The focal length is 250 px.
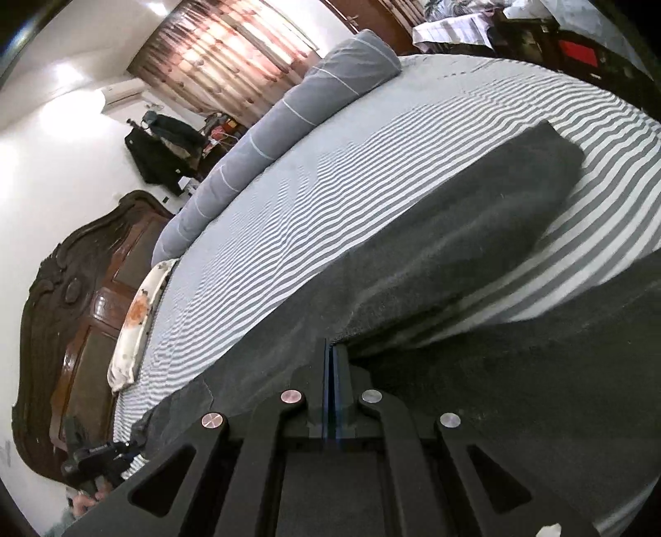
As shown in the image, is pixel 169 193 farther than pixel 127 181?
Yes

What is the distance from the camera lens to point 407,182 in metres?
0.306

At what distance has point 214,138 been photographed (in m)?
2.403

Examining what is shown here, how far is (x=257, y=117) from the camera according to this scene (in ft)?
8.992

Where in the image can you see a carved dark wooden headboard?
[70, 314]

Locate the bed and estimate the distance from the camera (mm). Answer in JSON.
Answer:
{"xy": [331, 173], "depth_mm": 467}

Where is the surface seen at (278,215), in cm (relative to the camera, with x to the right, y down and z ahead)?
(-10.7, -13.6, 52.0)

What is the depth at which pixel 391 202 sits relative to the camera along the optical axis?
1.003 feet

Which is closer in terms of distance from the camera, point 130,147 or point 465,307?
point 465,307

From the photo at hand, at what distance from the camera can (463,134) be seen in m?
0.287

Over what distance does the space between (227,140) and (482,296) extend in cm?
301.4

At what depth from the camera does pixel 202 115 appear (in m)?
2.597

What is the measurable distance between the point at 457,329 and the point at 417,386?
0.160ft

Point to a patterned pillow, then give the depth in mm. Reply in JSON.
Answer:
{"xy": [132, 322], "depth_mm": 797}

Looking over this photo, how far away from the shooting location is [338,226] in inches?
13.89

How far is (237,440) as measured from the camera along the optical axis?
6.0cm

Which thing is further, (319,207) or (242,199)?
(242,199)

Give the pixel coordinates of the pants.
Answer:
[455, 231]

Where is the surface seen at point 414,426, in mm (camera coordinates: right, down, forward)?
(24, 42, 61)

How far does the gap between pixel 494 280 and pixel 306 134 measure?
856mm

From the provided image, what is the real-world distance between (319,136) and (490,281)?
2.283 feet
